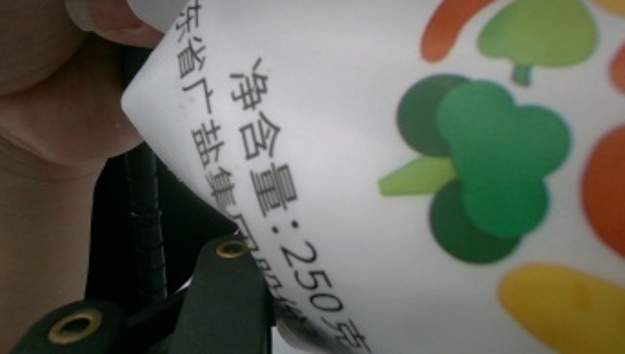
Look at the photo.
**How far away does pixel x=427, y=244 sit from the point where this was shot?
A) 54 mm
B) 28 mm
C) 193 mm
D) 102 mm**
A) 54 mm

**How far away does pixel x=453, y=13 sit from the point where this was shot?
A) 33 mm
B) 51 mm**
B) 51 mm

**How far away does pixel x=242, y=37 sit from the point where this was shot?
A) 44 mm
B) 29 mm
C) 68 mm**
C) 68 mm

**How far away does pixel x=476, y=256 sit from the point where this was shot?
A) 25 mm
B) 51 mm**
B) 51 mm

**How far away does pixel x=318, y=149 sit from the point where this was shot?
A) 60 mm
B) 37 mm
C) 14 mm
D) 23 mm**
A) 60 mm

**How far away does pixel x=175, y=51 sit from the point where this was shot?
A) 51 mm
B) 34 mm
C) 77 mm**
C) 77 mm

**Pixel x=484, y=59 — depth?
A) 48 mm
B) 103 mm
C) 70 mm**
A) 48 mm

